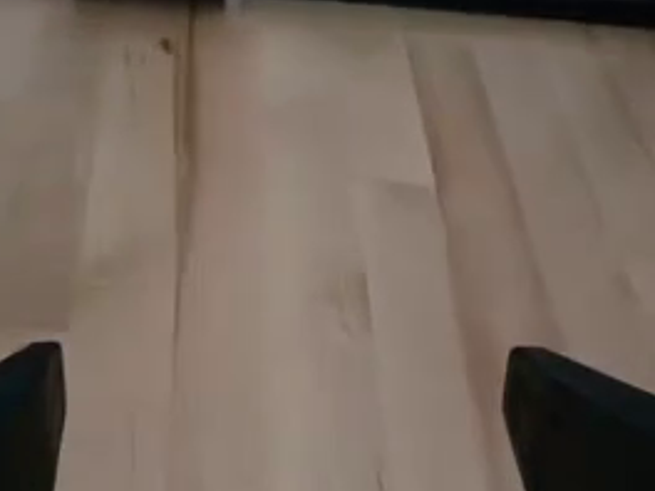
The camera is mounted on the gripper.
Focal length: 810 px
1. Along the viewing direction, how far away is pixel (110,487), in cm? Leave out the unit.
30.8
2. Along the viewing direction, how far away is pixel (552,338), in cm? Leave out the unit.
39.8
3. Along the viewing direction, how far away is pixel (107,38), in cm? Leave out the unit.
48.2
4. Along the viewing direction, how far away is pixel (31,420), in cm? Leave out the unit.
8.4
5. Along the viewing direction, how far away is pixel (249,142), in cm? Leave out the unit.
44.5
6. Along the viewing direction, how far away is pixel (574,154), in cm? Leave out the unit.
48.9
